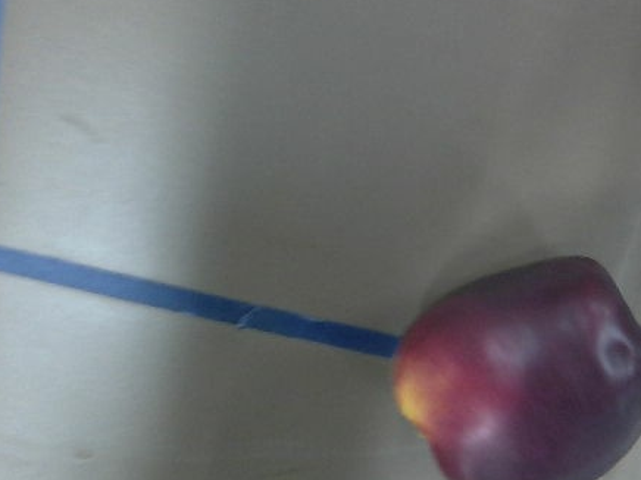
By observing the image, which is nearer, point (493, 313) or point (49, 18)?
point (493, 313)

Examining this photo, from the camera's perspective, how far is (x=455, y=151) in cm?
24.5

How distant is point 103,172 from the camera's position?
25.1cm

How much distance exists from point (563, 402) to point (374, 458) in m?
0.096

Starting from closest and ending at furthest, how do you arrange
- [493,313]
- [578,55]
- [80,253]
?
[493,313] < [578,55] < [80,253]

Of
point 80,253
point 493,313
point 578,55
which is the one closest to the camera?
point 493,313

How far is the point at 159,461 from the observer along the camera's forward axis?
273 millimetres

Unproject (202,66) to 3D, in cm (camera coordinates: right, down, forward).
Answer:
(-4.0, -5.9, 24.2)

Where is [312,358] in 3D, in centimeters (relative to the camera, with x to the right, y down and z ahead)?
(-0.3, 4.6, 26.2)

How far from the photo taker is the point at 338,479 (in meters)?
0.271

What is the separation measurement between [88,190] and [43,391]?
0.082m

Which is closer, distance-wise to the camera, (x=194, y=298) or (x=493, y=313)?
(x=493, y=313)

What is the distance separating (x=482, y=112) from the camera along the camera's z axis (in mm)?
242

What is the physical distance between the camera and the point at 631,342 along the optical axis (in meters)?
0.200

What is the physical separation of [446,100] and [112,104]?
0.381 ft

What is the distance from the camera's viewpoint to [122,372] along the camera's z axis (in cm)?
26.6

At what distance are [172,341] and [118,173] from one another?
0.213 feet

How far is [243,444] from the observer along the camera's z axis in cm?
27.0

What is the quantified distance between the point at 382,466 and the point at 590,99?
161mm

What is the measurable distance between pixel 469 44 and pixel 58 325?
0.182 metres

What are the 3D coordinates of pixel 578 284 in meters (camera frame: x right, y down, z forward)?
(0.080, 0.014, 0.206)

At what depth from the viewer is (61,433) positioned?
0.892ft

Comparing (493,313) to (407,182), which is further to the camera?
(407,182)
